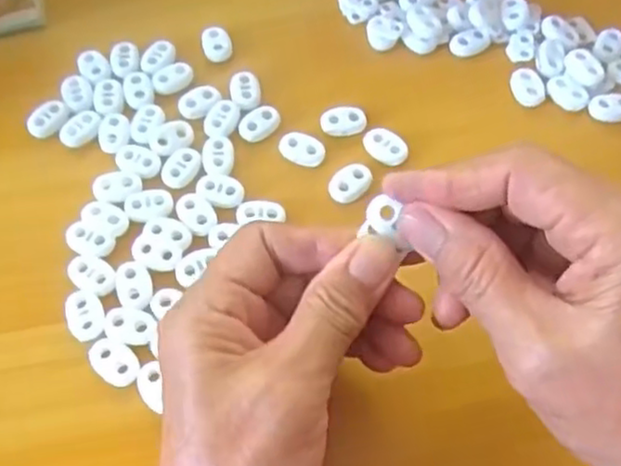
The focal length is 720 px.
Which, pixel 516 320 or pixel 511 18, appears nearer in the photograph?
pixel 516 320

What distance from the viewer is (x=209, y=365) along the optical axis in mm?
230

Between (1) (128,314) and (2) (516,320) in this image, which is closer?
(2) (516,320)

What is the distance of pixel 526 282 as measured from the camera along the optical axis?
22.7 centimetres

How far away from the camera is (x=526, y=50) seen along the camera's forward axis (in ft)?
1.266

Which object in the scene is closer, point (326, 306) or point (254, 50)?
point (326, 306)

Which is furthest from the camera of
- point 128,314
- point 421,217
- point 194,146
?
point 194,146

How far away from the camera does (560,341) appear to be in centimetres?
21.2

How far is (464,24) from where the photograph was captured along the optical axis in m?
0.388

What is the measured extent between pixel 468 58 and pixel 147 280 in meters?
0.207

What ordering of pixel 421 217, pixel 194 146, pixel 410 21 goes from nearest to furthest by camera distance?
1. pixel 421 217
2. pixel 194 146
3. pixel 410 21

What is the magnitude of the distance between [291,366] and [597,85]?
240 mm

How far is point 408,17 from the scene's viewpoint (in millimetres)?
388

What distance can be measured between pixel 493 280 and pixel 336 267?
0.051 m

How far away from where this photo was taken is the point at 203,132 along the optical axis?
351 millimetres

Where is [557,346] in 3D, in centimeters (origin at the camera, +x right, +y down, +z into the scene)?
(7.1, 3.3, 21.2)

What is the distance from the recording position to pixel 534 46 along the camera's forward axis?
0.387 metres

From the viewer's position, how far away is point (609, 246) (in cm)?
21.0

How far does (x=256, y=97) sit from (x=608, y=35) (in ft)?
0.631

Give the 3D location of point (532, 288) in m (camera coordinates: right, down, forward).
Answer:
(0.068, 0.017, 0.226)

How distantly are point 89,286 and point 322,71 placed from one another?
0.167 m

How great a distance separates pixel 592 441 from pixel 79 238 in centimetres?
22.2

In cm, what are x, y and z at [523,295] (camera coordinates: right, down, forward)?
(6.5, 1.9, 22.4)
